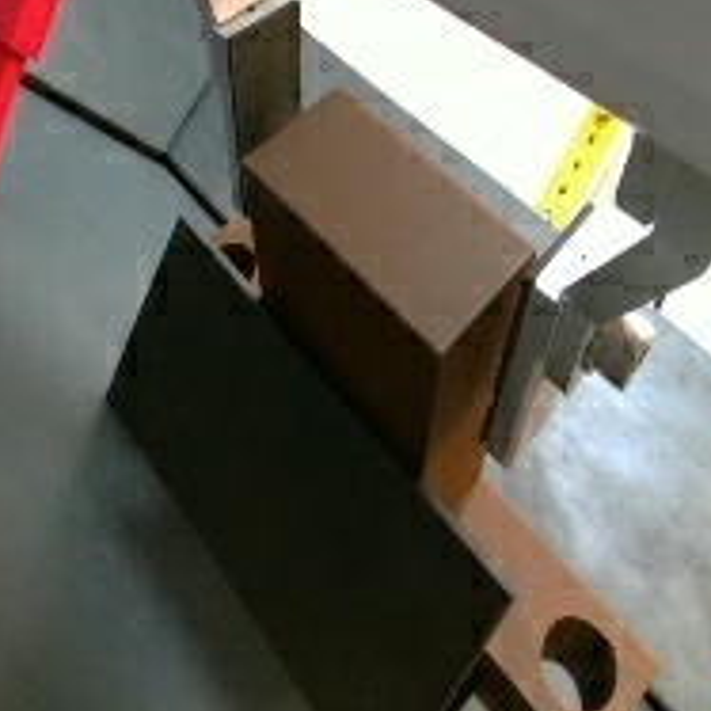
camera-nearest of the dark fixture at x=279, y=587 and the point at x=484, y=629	the point at x=484, y=629
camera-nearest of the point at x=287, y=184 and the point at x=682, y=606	the point at x=287, y=184
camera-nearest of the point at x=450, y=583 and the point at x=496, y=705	the point at x=450, y=583
